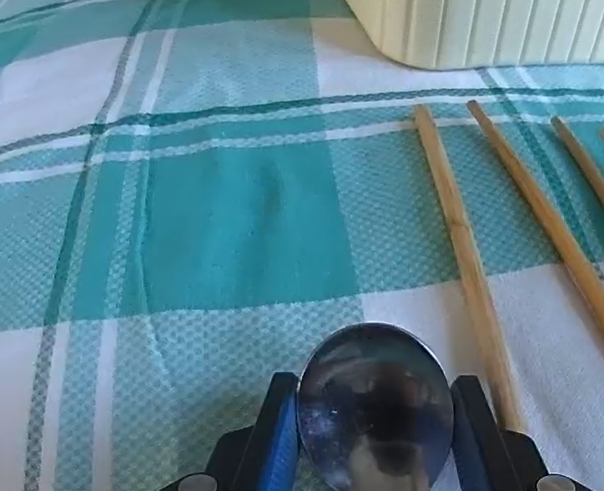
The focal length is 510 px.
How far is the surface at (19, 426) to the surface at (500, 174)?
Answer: 17.7 cm
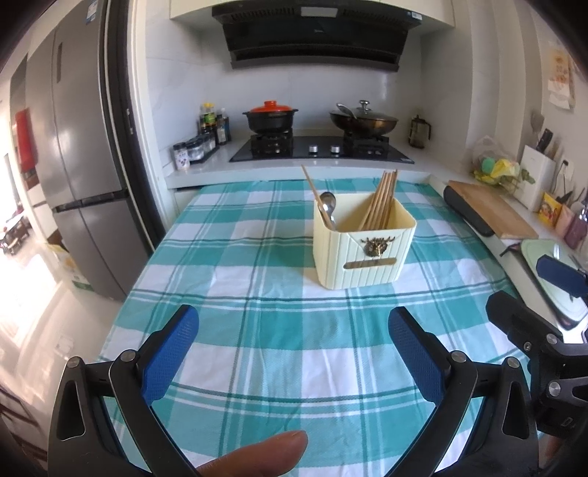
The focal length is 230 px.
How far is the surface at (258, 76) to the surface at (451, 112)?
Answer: 100.7 cm
